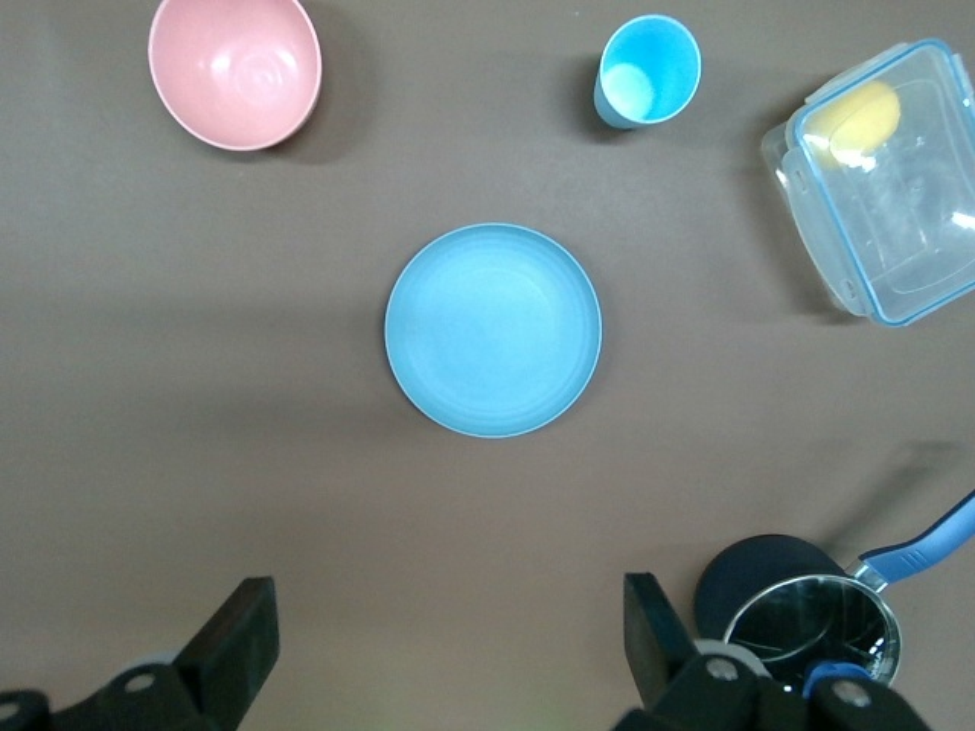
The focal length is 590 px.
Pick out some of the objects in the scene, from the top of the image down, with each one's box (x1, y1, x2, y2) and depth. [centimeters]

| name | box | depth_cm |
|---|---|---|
| pink bowl | [148, 0, 321, 151] | 50.0 |
| blue cup | [594, 15, 702, 129] | 50.6 |
| clear plastic container | [762, 40, 975, 326] | 49.4 |
| yellow lemon | [803, 81, 900, 166] | 47.7 |
| blue plate | [385, 224, 602, 437] | 56.2 |

